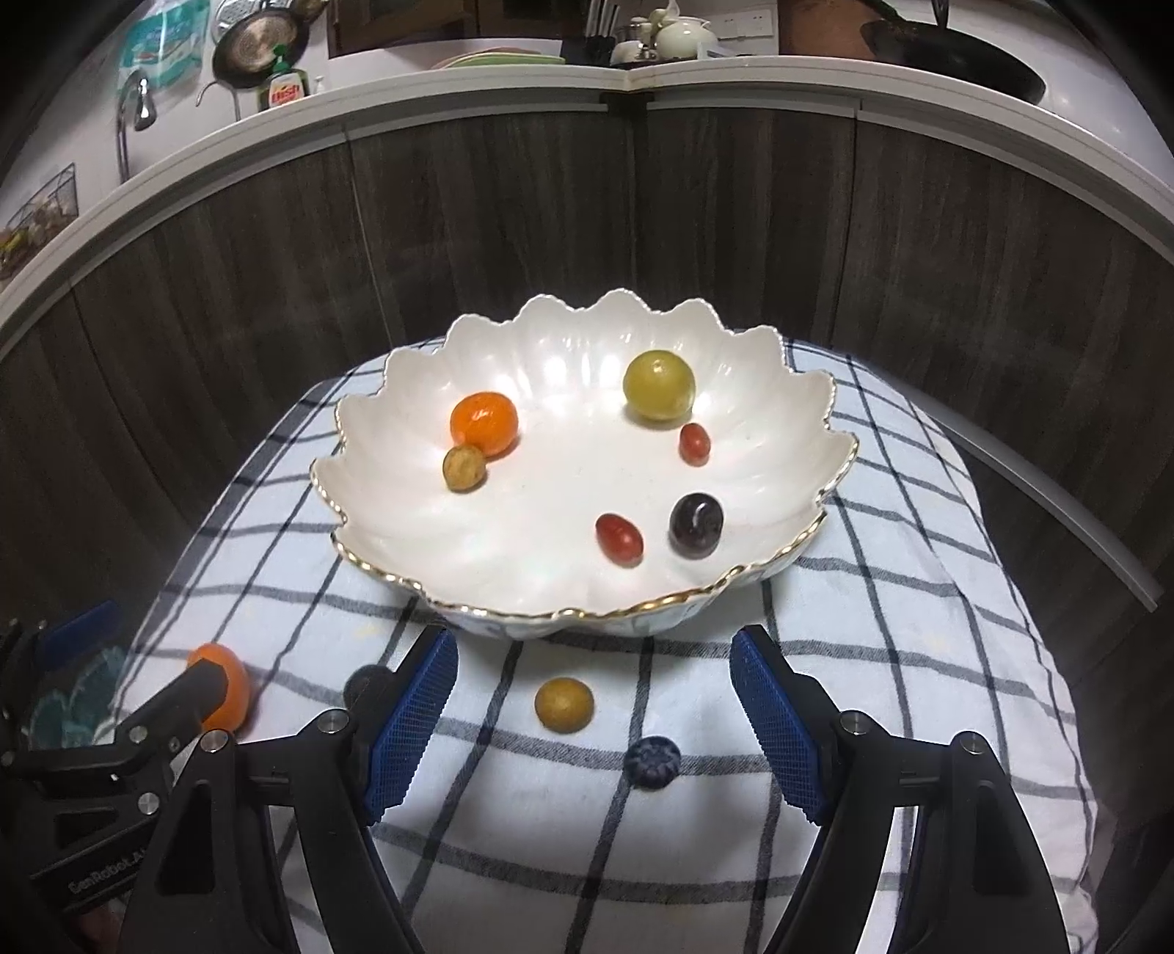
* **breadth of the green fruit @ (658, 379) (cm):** 4.7
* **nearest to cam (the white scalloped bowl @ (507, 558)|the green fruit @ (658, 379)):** white scalloped bowl
